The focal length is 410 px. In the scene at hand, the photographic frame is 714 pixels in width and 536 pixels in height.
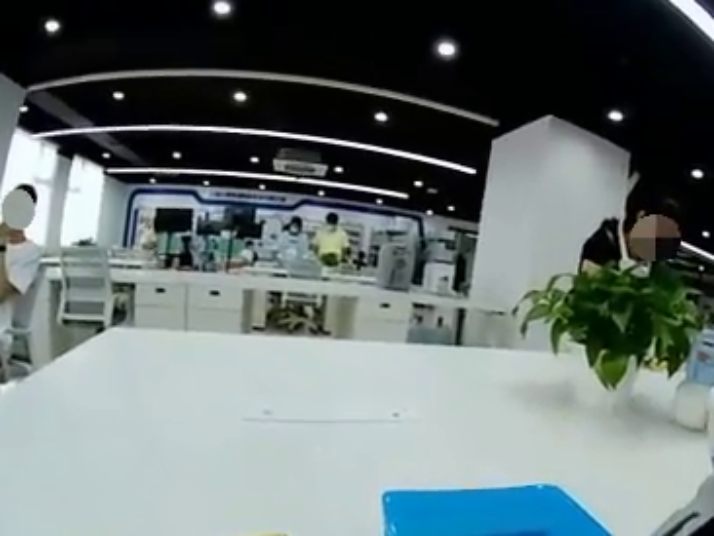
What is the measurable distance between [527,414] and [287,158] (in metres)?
5.33

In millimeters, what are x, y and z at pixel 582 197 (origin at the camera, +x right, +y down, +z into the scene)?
(1701, -609, 2834)

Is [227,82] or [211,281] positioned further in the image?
[227,82]

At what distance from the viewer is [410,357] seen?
1.00 metres

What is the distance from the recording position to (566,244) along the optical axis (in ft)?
9.24

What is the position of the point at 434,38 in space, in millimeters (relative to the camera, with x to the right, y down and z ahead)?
(472, -1792, 2785)

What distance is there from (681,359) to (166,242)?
17.380ft

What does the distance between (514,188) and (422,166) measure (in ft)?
7.89

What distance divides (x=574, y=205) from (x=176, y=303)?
9.551ft

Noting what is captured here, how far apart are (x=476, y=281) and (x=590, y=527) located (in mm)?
3399

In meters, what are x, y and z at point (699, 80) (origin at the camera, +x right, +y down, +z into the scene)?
(2.262, -1.522, 1.974)

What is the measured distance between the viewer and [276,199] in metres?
5.61

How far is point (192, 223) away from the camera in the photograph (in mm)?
4817

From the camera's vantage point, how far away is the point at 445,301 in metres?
2.95

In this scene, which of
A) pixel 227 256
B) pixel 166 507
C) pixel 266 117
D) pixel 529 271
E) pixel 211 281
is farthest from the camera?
pixel 227 256

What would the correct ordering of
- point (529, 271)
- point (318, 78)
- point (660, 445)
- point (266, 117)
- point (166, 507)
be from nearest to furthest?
point (166, 507), point (660, 445), point (529, 271), point (318, 78), point (266, 117)

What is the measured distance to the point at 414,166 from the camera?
5450 millimetres

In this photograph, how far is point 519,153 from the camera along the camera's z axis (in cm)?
316.8

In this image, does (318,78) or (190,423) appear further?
(318,78)

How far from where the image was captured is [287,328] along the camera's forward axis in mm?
4728

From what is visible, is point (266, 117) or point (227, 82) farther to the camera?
point (266, 117)

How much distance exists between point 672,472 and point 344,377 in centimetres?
61.3

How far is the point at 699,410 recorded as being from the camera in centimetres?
54.2
